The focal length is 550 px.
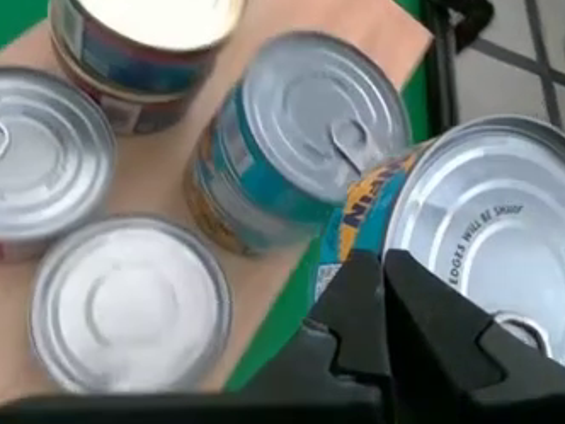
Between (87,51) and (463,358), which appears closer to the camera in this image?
(463,358)

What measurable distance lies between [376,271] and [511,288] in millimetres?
51

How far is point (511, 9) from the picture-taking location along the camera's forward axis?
2.28 m

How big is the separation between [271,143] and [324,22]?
0.701 feet

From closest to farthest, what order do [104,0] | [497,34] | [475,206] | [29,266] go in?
[475,206], [104,0], [29,266], [497,34]

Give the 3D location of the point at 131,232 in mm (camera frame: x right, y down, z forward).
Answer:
(-68, 9, 256)

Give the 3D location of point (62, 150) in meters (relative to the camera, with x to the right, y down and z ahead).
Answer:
(-0.101, -0.028, 0.260)

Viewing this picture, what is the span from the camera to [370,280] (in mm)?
90

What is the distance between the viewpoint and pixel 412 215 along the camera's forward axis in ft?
0.39

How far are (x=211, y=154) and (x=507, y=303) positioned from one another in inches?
6.70

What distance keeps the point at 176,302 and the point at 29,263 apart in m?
0.07

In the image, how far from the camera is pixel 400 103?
0.871 feet

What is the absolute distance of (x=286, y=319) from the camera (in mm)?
343

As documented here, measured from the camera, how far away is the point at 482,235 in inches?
5.01

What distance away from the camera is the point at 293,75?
0.24 m

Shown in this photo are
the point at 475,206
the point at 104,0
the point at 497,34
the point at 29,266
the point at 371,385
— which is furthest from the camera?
the point at 497,34

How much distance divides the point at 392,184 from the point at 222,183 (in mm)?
152

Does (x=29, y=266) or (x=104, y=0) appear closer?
(x=104, y=0)

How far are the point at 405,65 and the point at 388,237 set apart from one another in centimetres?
34.6

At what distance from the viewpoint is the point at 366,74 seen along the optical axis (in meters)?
0.26

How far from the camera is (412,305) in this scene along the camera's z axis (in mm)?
80

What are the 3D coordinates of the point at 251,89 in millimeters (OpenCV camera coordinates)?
(-13, -52, 232)
